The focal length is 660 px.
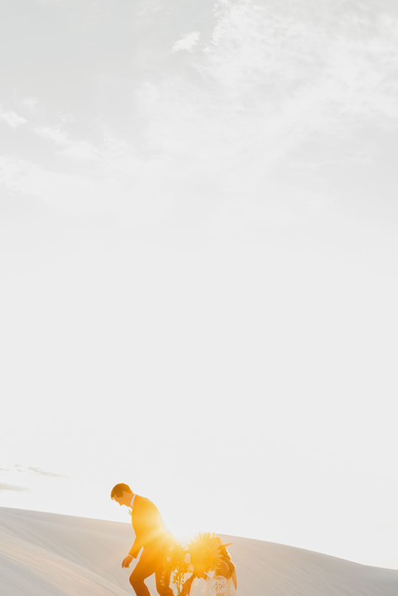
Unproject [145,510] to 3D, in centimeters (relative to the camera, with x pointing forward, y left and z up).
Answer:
(776, 65, -267)

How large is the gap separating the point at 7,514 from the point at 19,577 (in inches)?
1001

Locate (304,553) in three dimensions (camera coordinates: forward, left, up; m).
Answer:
(31.19, -5.11, -12.67)

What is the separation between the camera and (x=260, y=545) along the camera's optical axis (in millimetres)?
31164

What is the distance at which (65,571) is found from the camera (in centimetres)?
832

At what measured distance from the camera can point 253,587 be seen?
82.1 ft

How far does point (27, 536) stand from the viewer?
20949 mm

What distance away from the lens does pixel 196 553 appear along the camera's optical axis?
7.52 m

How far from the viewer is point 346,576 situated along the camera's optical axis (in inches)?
1131

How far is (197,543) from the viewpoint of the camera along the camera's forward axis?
7548mm

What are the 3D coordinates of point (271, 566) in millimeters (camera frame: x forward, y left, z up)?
(27976, -3198, -12017)

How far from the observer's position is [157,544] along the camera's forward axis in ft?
25.4

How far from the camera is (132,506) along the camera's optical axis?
25.6 feet
